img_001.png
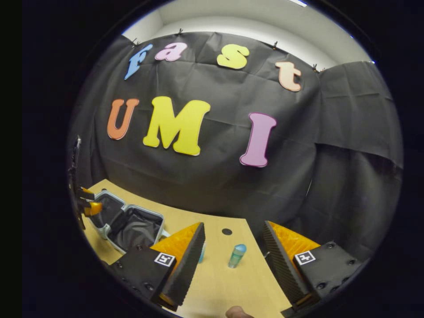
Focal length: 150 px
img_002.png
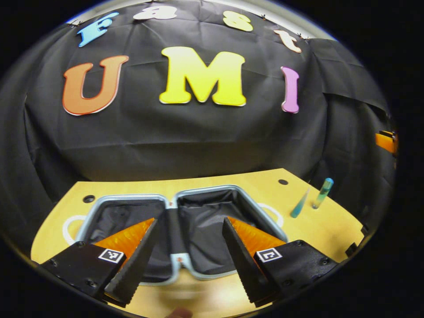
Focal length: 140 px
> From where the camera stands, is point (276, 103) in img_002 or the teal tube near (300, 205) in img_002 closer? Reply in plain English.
The closer one is the teal tube near (300, 205) in img_002.
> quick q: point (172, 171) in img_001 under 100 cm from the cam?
Yep.
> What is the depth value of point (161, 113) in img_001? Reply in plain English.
75.9 cm from the camera.
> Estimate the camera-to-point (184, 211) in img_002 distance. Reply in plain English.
I'd estimate 37.2 cm.
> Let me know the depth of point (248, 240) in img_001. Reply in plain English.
It's roughly 61.9 cm from the lens.
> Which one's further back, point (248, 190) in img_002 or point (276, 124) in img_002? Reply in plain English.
The more distant is point (276, 124) in img_002.
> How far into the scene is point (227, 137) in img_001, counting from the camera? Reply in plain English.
It's 76.9 cm away.
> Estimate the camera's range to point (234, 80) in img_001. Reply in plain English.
About 73.6 cm.
